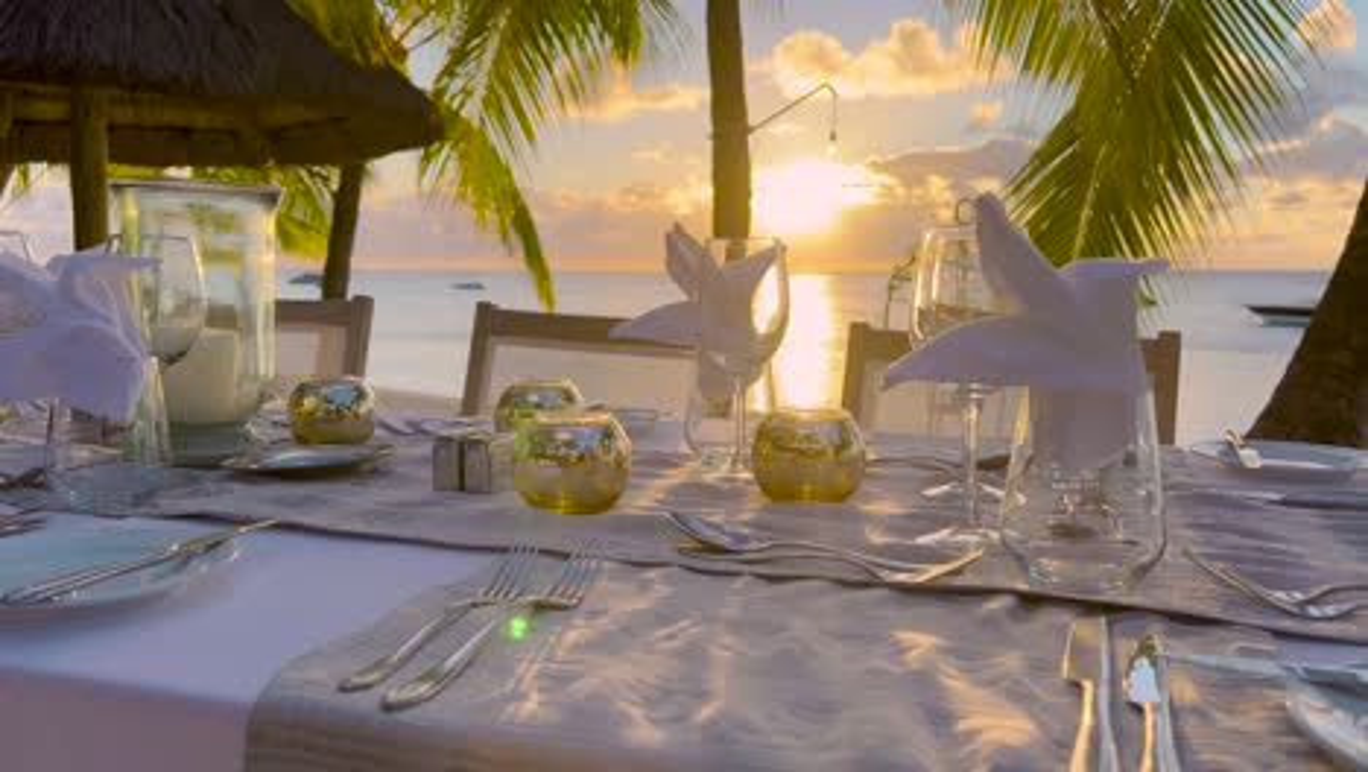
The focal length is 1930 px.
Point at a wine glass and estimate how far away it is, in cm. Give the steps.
Position in the image: (936, 317)
Edge pixels: (945, 229), (971, 545)
Apparent span = sqrt((971 - 945)**2 + (545 - 229)**2) = 317 px
Real span ~ 22.0 cm
Distance = focal length * real span / apparent span = 1930 * 22.0 / 317 = 133.9 cm
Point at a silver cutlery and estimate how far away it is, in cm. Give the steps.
Position in the image: (849, 559)
Edge pixels: (679, 551), (980, 557)
Apparent span = sqrt((980 - 679)**2 + (557 - 551)**2) = 301 px
Real span ~ 17.9 cm
Distance = focal length * real span / apparent span = 1930 * 17.9 / 301 = 114.8 cm
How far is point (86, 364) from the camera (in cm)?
124.0
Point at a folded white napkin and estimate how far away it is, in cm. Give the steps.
Position in the image: (1047, 343)
Edge pixels: (974, 203), (1129, 440)
Apparent span = sqrt((1129 - 974)**2 + (440 - 203)**2) = 283 px
Real span ~ 16.3 cm
Distance = focal length * real span / apparent span = 1930 * 16.3 / 283 = 111.2 cm
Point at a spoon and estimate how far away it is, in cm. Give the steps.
Position in the image: (764, 545)
Edge pixels: (670, 521), (922, 568)
Apparent span = sqrt((922 - 670)**2 + (568 - 521)**2) = 256 px
Real span ~ 16.0 cm
Distance = focal length * real span / apparent span = 1930 * 16.0 / 256 = 120.6 cm
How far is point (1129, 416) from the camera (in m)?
1.092
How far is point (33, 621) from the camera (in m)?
1.034
